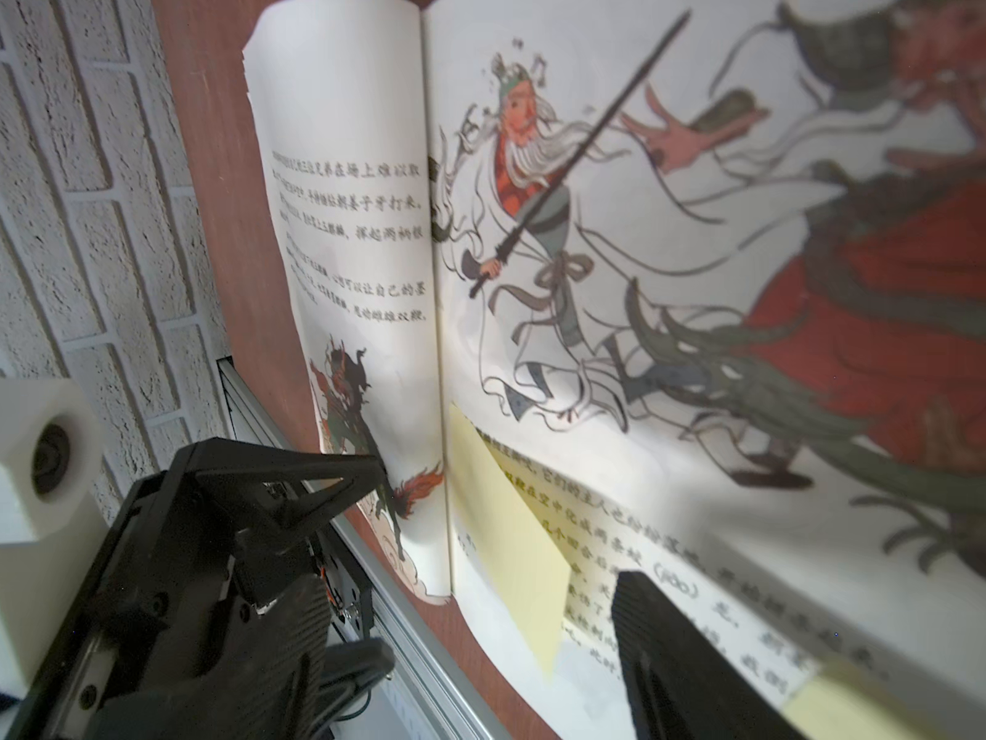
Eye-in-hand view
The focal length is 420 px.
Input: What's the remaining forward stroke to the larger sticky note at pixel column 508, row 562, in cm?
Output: 4.9
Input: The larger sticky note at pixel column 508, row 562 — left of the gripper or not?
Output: no
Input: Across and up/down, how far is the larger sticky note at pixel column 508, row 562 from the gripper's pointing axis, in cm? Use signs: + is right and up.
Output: [1.2, -4.8]
